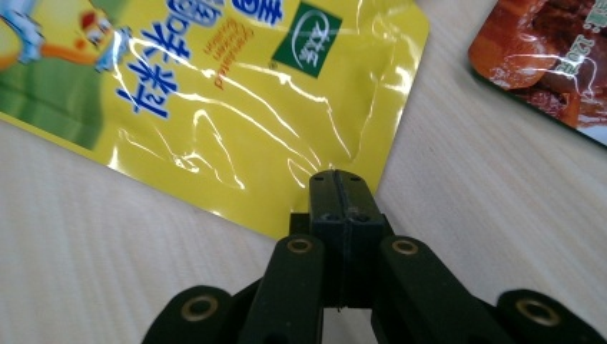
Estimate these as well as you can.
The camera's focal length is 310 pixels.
(1) For this image, determine the depth of the surface at (274, 73). Report lengths in millimetres.
Solution: 114
(2) Check: the pouch @ (236, 86) nearer than 48 mm to camera?
Solution: Nope.
(3) Could you estimate how far the surface at (378, 55) is from the camera? Report lengths in millimetres.
Solution: 124
